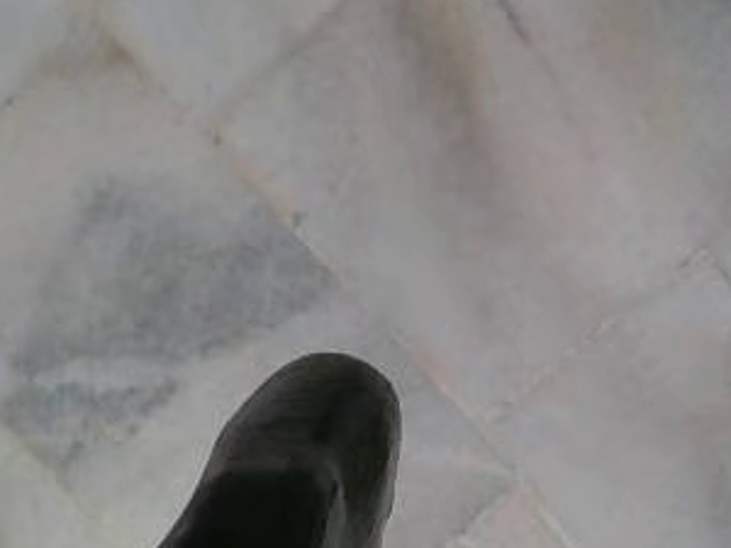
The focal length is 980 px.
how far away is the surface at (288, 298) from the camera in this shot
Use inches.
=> Around 26 in
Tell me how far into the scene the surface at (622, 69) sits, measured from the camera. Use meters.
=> Around 0.61 m
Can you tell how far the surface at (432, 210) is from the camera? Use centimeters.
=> Around 64 cm
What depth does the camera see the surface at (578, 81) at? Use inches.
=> Around 24 in
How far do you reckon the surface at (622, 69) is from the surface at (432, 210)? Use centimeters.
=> Around 15 cm
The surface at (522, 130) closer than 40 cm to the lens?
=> Nope
